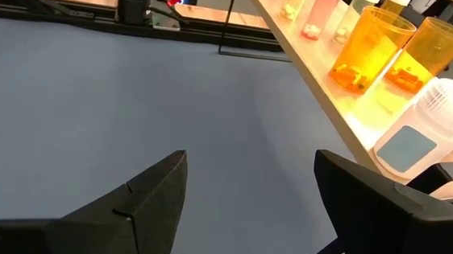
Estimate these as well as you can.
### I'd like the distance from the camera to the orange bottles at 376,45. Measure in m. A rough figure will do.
0.21

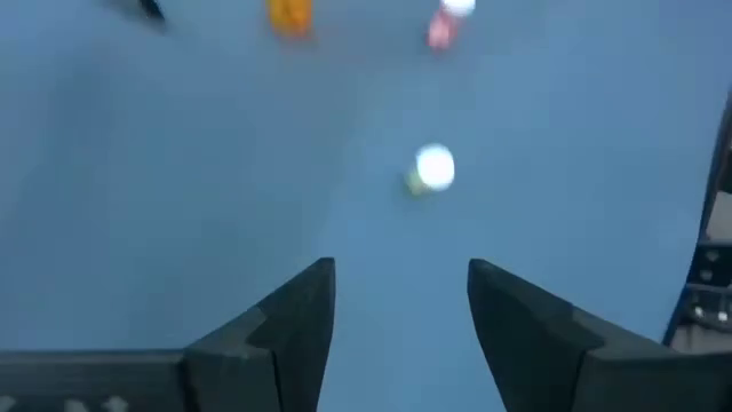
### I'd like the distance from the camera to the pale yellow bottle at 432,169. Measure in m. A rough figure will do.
0.26

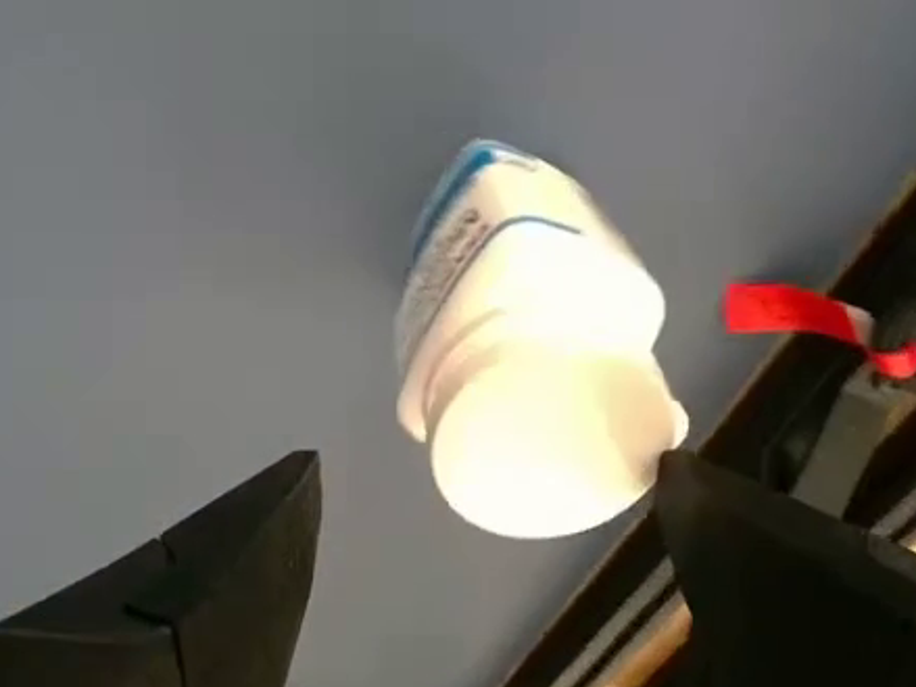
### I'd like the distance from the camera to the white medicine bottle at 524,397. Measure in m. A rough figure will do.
0.10

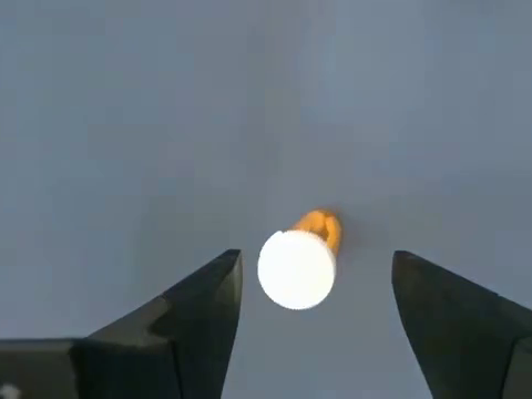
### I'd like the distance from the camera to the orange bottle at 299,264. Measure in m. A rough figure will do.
0.12

